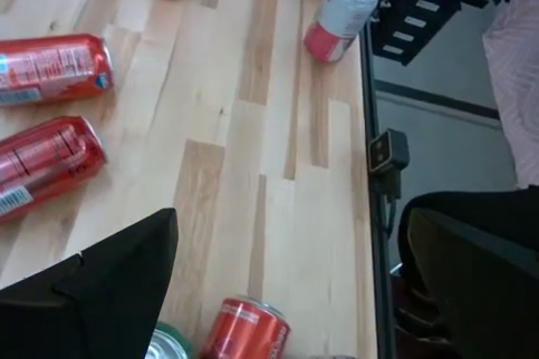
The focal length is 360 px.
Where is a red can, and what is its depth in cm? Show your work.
Pixel: (23, 170)
Opposite edges: (7, 138), (35, 205)
Span in the image = sqrt((35 - 7)**2 + (205 - 138)**2) = 73 px
True span ~ 6.0 cm
Depth = focal length * true span / span in the image = 360 * 6.0 / 73 = 29.6 cm
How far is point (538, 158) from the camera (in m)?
1.824
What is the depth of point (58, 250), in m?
0.327
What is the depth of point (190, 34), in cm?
49.3
